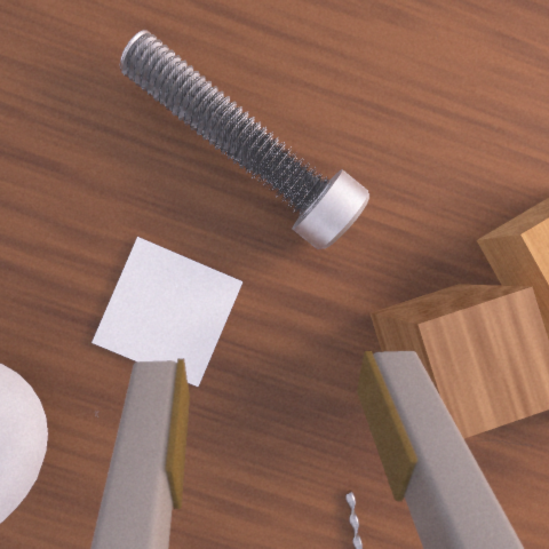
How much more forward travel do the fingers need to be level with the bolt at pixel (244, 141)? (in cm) It's 9.0 cm.
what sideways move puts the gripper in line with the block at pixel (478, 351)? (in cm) 7.7 cm to the right or so.
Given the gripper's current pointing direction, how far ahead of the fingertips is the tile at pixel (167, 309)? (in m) 0.068 m in the pointing direction.
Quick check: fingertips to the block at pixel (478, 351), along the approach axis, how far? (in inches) 1.2 in along the approach axis.
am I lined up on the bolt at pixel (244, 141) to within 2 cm no
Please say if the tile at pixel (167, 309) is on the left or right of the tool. That's left.
